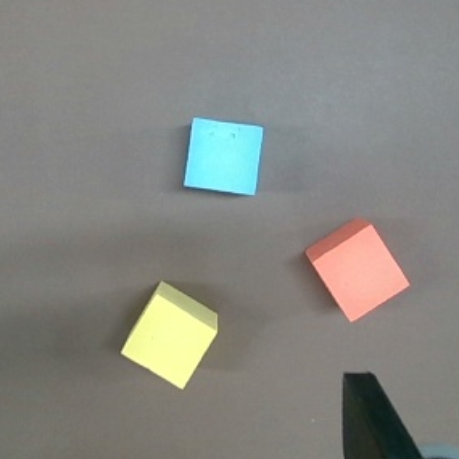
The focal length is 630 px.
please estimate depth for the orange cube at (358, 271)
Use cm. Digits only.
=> 53.6
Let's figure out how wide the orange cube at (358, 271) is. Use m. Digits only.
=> 0.062
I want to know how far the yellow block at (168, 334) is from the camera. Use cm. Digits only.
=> 53.1
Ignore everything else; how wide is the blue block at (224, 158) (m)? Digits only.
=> 0.063
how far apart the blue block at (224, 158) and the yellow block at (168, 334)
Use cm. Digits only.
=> 15.7
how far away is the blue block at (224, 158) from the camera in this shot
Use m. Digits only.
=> 0.532
